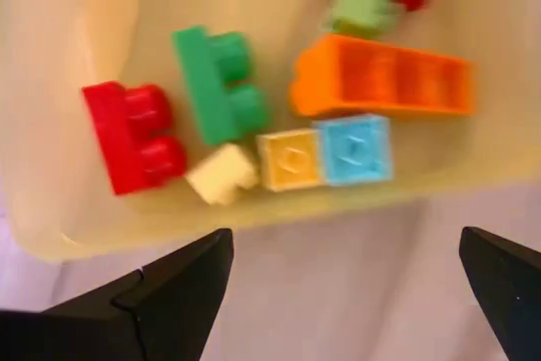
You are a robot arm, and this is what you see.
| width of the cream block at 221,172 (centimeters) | 3.6 |
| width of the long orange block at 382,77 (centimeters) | 3.4 |
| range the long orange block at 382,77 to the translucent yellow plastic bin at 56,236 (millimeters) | 236 |
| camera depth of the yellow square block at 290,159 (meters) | 0.180 |
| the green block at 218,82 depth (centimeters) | 17.8 |
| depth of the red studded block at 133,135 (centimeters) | 18.6 |
